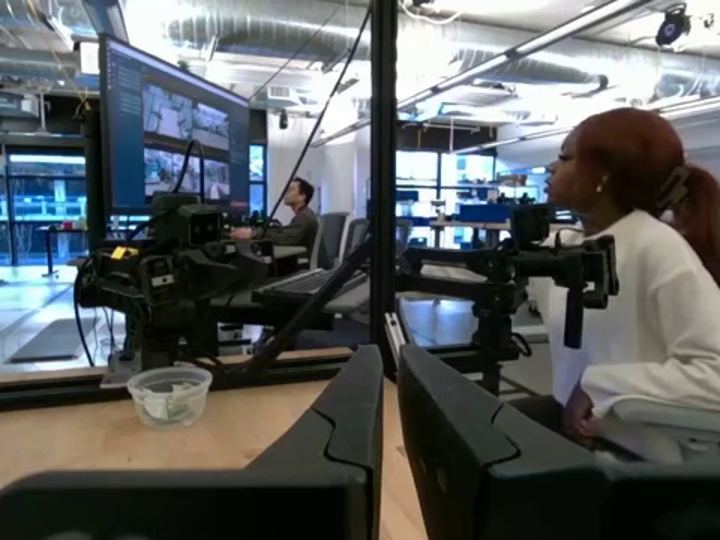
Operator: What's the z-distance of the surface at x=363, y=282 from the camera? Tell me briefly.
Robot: Around 1023 mm.
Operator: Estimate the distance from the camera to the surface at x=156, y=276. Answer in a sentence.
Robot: It's roughly 569 mm from the lens.
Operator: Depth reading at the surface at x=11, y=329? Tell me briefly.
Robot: Around 3710 mm.
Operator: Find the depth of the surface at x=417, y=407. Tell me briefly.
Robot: Depth: 87 mm.
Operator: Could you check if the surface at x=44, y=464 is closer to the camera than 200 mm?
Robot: no
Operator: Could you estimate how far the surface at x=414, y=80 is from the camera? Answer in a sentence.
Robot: That's 4633 mm.
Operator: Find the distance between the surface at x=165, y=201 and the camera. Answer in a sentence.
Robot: That's 651 mm.
